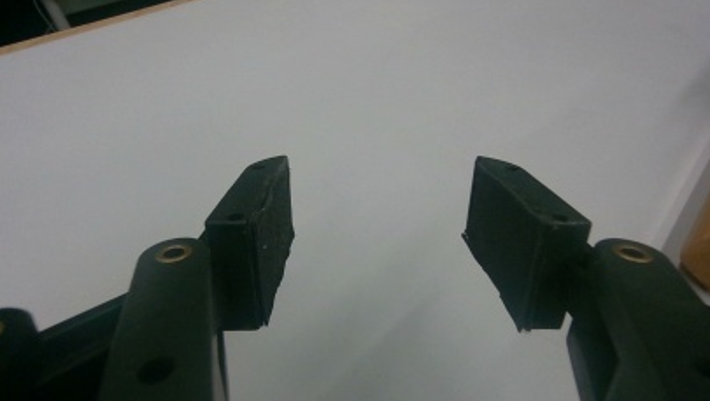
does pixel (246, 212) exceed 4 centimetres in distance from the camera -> yep
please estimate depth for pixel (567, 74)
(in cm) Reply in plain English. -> It's 28.7 centimetres away.
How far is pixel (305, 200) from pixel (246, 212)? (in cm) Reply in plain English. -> ~11.2 centimetres
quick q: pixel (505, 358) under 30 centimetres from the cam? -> yep
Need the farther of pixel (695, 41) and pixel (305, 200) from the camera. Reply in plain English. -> Pixel (695, 41) is more distant.
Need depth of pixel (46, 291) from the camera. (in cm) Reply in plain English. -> It's 15.7 centimetres away.
